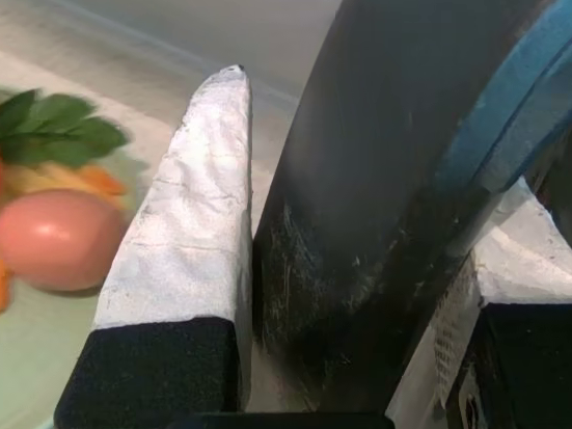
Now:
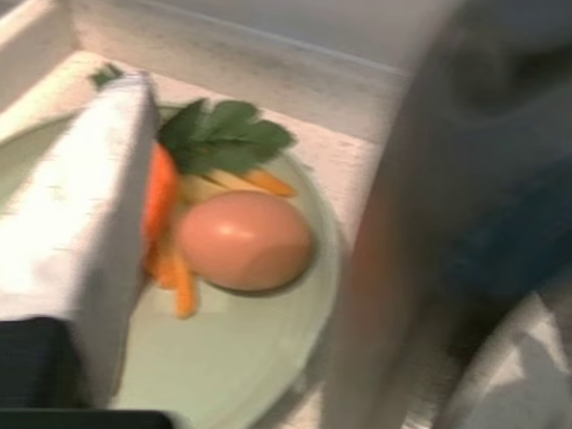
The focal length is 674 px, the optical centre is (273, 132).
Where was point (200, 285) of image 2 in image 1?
[15, 282]
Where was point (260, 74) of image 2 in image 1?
[105, 64]
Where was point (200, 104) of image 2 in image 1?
[34, 93]
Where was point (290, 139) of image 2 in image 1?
[123, 138]
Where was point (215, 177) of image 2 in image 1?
[43, 169]
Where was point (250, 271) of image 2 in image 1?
[68, 270]
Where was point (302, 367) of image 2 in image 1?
hidden
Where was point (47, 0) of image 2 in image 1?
out of view
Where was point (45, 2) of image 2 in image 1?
out of view
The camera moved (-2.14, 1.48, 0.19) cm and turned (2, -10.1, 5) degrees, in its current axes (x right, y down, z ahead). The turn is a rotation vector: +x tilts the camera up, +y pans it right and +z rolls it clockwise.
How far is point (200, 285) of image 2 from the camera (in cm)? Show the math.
Match in image 1: (15, 282)
Lens distortion: small
With the camera's turn undone = (15, 282) rotated by (-2, 10.1, -5) degrees = (156, 315)
Disparity in x = 156 − 200 = -44 px
Pixels from centre = 156 − 273 = -117 px
Depth = (focal length × move right − pixels from centre × move ahead) / disparity = (674 × (-2.14) − (-117) × 0.19) / (-44) = (-1442.36 − (-22.23)) / (-44) = -1420.13 / (-44) = 32.3 cm
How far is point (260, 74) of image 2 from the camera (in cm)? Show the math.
Match in image 1: (105, 64)
Lens distortion: small
With the camera's turn undone = (105, 64) rotated by (-2, 10.1, -5) degrees = (223, 99)
Disparity in x = 223 − 260 = -37 px
Pixels from centre = 223 − 273 = -50 px
Depth = (focal length × move right − pixels from centre × move ahead) / disparity = (674 × (-2.14) − (-50) × 0.19) / (-37) = (-1442.36 − (-9.5)) / (-37) = -1432.86 / (-37) = 38.7 cm
